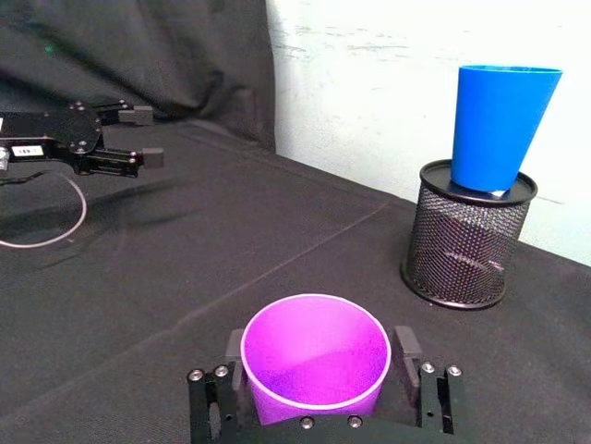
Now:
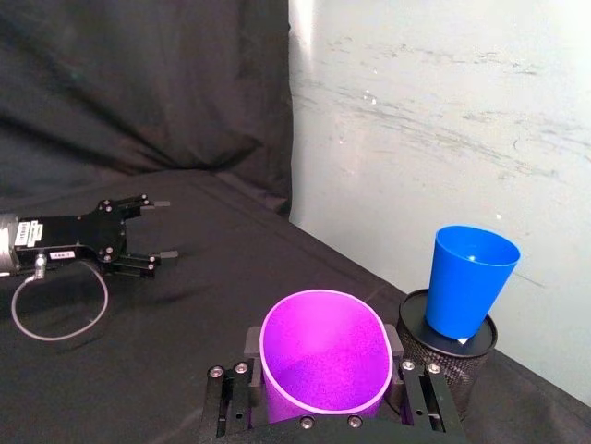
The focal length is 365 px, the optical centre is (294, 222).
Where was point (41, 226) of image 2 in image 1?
[1, 119]
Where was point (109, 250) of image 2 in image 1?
[82, 143]
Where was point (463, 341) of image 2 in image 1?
[498, 194]
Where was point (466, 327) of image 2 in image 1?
[503, 173]
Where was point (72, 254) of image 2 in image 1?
[40, 151]
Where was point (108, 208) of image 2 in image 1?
[80, 108]
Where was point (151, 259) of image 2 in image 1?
[132, 154]
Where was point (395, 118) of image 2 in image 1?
[389, 49]
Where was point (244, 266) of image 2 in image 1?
[239, 192]
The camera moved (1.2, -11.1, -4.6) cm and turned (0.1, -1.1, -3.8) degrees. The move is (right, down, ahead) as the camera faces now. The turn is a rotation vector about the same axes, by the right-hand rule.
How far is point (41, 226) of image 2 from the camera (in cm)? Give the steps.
Same point in image 1: (1, 119)
Lens distortion: small
Corrected for the turn = (1, 119) rotated by (-0.1, 1.1, 3.8) degrees = (20, 103)
Parallax in y = 103 - 226 = -123 px
Pixels from centre = 103 - 222 = -119 px
Depth = (focal length × move down - pixels from centre × move ahead) / parallax = (365 × (-11.1) - (-119) × (-4.6)) / (-123) = (-4051.5 - 547.4) / (-123) = -4598.9 / (-123) = 37.4 cm
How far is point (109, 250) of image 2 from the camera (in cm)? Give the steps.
Same point in image 1: (82, 143)
Lens distortion: small
Corrected for the turn = (82, 143) rotated by (-0.1, 1.1, 3.8) degrees = (97, 131)
Parallax in y = 131 - 250 = -119 px
Pixels from centre = 131 - 222 = -91 px
Depth = (focal length × move down - pixels from centre × move ahead) / parallax = (365 × (-11.1) - (-91) × (-4.6)) / (-119) = (-4051.5 - 418.6) / (-119) = -4470.1 / (-119) = 37.6 cm
